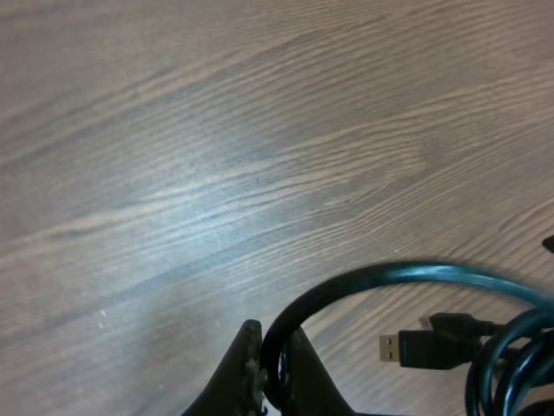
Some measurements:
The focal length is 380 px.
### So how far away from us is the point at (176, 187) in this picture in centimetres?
~35.4 centimeters

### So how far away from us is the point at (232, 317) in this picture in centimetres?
~34.1 centimeters

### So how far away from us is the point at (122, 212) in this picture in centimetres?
~33.9 centimeters

